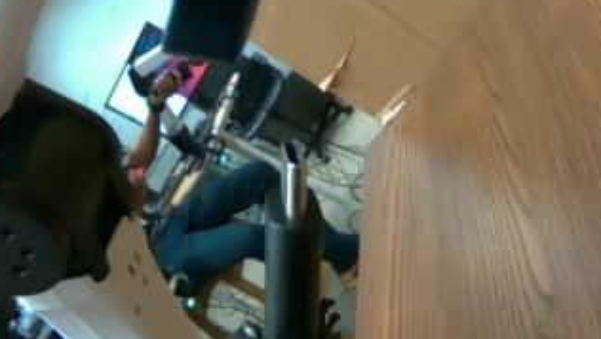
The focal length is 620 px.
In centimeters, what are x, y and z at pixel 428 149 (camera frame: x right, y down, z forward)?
(14.9, -2.4, 71.5)

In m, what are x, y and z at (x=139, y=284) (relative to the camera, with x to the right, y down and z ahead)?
(-0.093, 0.066, 0.362)

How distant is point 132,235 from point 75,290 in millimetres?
49

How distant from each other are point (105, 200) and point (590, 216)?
327 mm

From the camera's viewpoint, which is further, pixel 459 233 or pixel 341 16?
pixel 341 16

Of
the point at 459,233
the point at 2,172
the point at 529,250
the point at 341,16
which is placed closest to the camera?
the point at 2,172

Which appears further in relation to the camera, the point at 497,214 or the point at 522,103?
the point at 522,103

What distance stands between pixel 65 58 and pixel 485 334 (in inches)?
145.61

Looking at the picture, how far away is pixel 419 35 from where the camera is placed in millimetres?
814

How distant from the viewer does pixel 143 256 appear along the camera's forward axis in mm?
372

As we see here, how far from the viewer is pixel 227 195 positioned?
2184 mm

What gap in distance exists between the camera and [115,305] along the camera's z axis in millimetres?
341

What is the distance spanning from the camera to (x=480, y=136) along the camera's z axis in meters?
0.628

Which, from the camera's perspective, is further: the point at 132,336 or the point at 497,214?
the point at 497,214

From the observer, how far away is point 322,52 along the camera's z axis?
0.853 m

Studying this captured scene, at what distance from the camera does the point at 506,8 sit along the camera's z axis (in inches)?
28.22

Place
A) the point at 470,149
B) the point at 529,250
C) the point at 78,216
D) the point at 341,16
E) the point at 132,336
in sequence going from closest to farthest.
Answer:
the point at 78,216 < the point at 132,336 < the point at 529,250 < the point at 470,149 < the point at 341,16

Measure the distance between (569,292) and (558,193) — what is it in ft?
0.290

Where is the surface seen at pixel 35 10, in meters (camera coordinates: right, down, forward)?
(-0.120, -0.072, 0.274)

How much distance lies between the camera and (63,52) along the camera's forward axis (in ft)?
12.170

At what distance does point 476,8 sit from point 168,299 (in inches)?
22.62

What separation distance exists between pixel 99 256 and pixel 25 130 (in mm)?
75

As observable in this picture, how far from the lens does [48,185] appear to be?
0.990 feet
